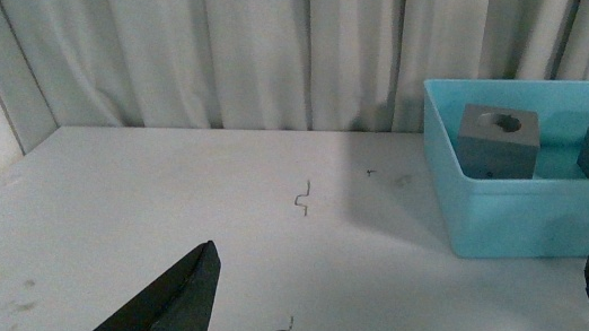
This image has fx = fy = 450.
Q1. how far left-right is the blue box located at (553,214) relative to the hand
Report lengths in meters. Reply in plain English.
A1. The left/right displacement of the blue box located at (553,214) relative to the tool tip is 0.181m to the right.

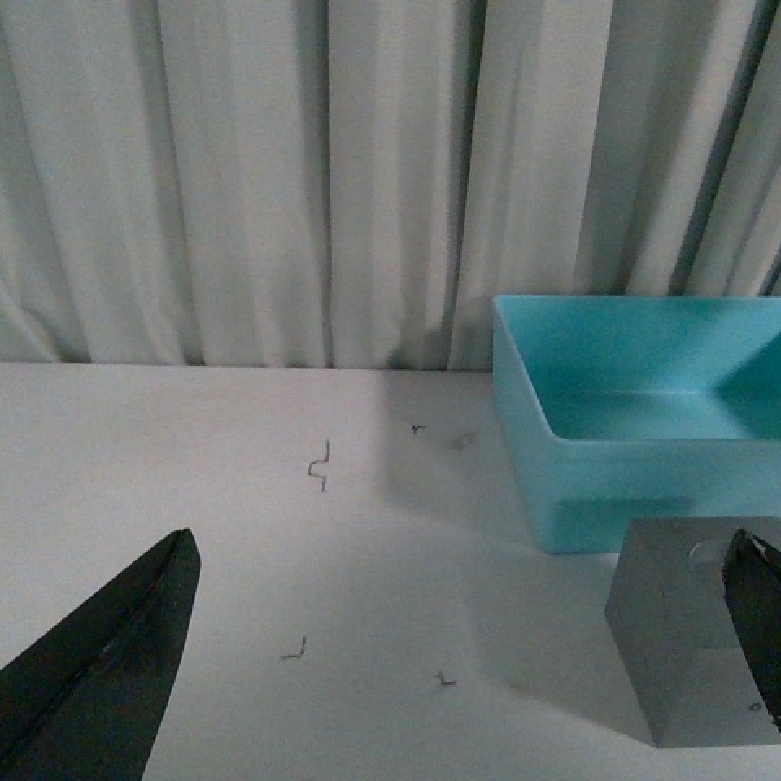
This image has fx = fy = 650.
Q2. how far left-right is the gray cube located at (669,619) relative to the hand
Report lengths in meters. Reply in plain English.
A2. The left/right displacement of the gray cube located at (669,619) relative to the tool tip is 0.130m to the right.

